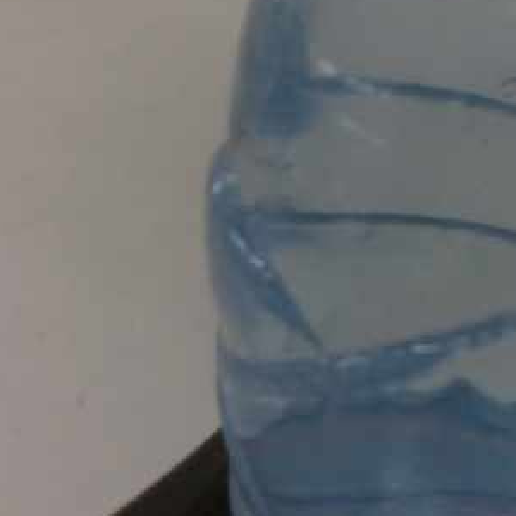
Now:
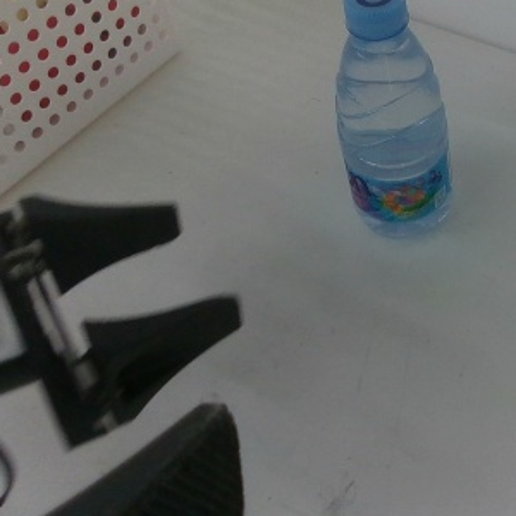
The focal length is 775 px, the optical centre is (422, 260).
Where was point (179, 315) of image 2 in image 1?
moved
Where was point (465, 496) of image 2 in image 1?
out of view
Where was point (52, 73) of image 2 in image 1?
out of view
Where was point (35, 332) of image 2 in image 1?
moved
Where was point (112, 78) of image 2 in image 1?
out of view
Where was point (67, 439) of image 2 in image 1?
moved
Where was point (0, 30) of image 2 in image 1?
out of view
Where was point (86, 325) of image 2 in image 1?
moved
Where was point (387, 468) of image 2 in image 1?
out of view
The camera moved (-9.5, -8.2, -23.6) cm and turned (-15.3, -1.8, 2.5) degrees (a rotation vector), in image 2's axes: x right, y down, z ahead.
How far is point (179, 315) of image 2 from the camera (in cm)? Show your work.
Match in image 1: it moved, so can't triangulate
Estimated depth ≈ 34.4 cm
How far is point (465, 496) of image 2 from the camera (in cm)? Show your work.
Match in image 1: out of view, so can't triangulate
Estimated depth ≈ 40.4 cm
